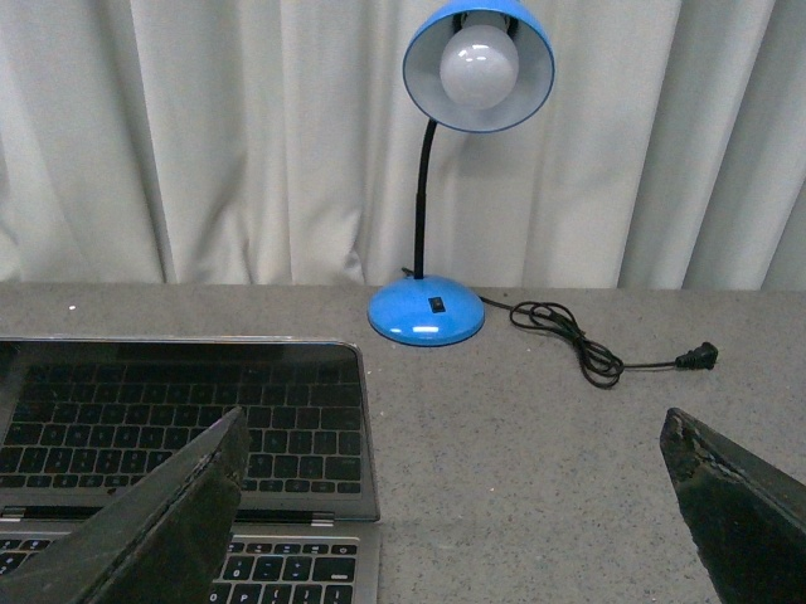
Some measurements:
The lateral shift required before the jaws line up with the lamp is 4.7 cm right.
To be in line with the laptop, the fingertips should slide 7.3 cm left.
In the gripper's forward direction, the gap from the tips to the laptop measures 13.6 cm.
